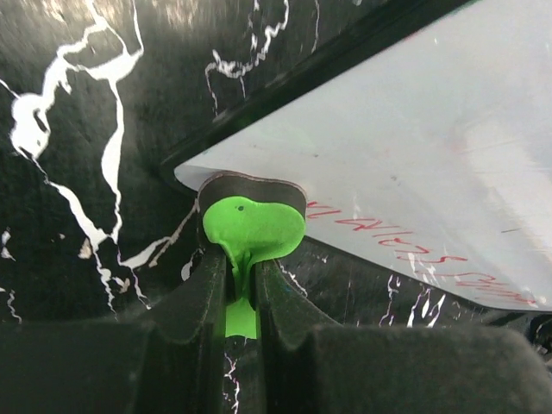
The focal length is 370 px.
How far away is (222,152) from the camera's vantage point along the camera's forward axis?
0.11 metres

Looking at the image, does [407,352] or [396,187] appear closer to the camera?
[407,352]

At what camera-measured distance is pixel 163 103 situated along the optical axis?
0.14 metres

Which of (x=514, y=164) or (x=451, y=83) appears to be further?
(x=514, y=164)

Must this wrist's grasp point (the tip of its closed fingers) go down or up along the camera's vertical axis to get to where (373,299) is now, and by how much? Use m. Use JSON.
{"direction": "down", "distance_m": 0.042}

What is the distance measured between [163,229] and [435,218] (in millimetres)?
106

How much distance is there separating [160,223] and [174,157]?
37 mm

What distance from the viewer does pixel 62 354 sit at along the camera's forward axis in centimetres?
3.0

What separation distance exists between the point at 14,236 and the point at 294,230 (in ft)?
0.32

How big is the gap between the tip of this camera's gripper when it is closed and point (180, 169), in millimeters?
43

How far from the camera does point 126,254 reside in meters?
0.15

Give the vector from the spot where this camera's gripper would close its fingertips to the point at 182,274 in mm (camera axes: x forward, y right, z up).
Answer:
(17, -28, -11)

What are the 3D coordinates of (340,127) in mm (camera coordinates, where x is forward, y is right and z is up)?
(93, 15, 20)

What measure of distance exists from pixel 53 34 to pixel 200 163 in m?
0.06

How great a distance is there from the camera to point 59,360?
30 mm

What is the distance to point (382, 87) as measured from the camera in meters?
0.08

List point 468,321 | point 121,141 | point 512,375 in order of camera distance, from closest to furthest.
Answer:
point 512,375 → point 121,141 → point 468,321

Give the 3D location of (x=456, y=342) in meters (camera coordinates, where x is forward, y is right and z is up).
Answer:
(0.034, 0.016, -0.012)

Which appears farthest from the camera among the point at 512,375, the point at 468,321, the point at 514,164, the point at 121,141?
the point at 468,321

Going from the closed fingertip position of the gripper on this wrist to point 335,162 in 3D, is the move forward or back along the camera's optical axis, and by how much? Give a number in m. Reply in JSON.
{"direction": "back", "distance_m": 0.040}

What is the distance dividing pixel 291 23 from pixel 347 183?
0.08 metres

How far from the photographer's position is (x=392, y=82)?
7.8 centimetres

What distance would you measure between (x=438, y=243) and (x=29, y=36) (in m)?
0.17

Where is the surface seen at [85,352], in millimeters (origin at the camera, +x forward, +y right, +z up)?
(30, -16, -12)

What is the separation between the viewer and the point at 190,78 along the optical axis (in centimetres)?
14.1

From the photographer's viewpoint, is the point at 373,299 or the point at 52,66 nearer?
the point at 52,66

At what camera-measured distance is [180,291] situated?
0.09m
